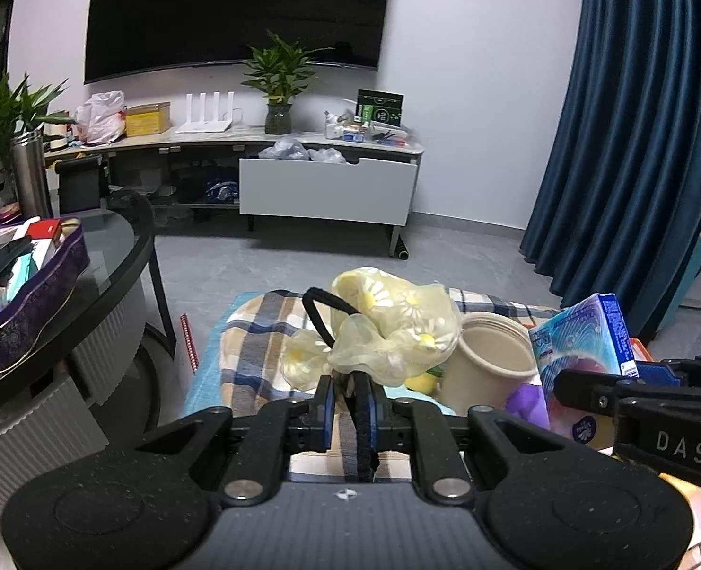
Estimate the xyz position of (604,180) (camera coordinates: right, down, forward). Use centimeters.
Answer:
(100.6, -43.2, 110.2)

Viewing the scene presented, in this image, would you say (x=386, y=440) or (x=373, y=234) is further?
(x=373, y=234)

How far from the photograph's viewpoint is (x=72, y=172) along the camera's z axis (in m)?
0.520

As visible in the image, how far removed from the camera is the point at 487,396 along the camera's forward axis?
0.884 ft

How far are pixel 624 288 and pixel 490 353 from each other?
103.8 cm

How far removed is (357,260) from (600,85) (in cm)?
133.9

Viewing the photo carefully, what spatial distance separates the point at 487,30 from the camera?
125.4 centimetres

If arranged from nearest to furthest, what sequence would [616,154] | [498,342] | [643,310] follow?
[498,342]
[643,310]
[616,154]

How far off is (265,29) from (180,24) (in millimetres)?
405

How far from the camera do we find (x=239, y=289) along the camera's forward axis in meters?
1.171

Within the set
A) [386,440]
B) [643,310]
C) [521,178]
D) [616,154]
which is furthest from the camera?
[521,178]

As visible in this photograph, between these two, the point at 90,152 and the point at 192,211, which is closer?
the point at 90,152

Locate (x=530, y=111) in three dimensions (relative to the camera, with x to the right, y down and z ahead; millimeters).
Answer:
(899, -886, 1468)

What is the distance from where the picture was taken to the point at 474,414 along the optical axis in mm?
89

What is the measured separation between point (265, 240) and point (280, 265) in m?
0.218

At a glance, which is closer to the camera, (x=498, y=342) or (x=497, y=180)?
(x=498, y=342)

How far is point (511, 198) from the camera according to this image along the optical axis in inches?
68.94

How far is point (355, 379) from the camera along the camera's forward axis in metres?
0.121

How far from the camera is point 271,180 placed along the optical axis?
3.808 ft

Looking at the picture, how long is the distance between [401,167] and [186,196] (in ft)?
2.841

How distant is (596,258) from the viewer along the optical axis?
1.147 m

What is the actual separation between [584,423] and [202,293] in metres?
1.174

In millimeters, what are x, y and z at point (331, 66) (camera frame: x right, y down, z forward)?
(-81, -935, 1305)
